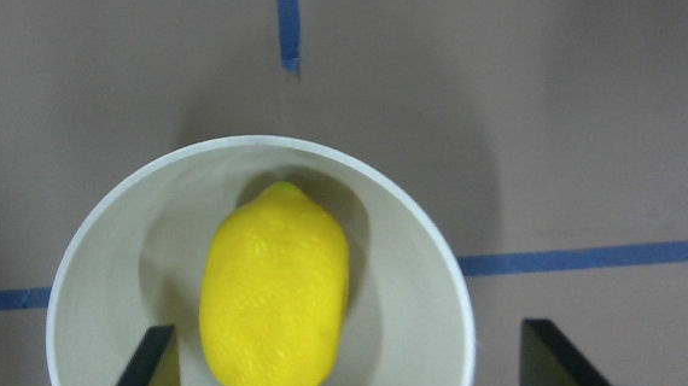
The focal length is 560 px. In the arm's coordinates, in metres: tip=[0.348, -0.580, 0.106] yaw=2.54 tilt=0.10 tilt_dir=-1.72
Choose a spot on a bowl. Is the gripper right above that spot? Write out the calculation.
Bowl: at (130, 268)
Where the gripper would land: (342, 282)
Offset right in the image ≈ -0.088 m
Offset up in the image ≈ 0.000 m
Image right, in the arm's axes = (cos(yaw), sin(yaw)) = (cos(2.54), sin(2.54)) = (-0.824, 0.566)
Image up, in the arm's axes = (-sin(yaw), cos(yaw)) = (-0.566, -0.824)
Move = offset right × image right + offset up × image up = -0.088 × (-0.824, 0.566) + 0.000 × (-0.566, -0.824) = (0.073, -0.050) m
Goal = tip + move = (0.348, -0.580) + (0.073, -0.050) = (0.421, -0.630) m
Distance to move = √(0.073² + (-0.050)²) = 0.088 m
Lined up (within 0.02 m)? 0.088 ≥ 0.02, so no
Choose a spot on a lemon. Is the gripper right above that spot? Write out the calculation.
Lemon: at (273, 300)
Where the gripper would land: (342, 282)
Offset right in the image ≈ -0.025 m
Offset up in the image ≈ -0.004 m
Image right, in the arm's axes = (cos(yaw), sin(yaw)) = (cos(2.54), sin(2.54)) = (-0.824, 0.566)
Image up, in the arm's axes = (-sin(yaw), cos(yaw)) = (-0.566, -0.824)
Move = offset right × image right + offset up × image up = -0.025 × (-0.824, 0.566) + (-0.004) × (-0.566, -0.824) = (0.023, -0.011) m
Goal = tip + move = (0.348, -0.580) + (0.023, -0.011) = (0.371, -0.591) m
Distance to move = √(0.023² + (-0.011)²) = 0.025 m
Lined up (within 0.02 m)? 0.025 ≥ 0.02, so no
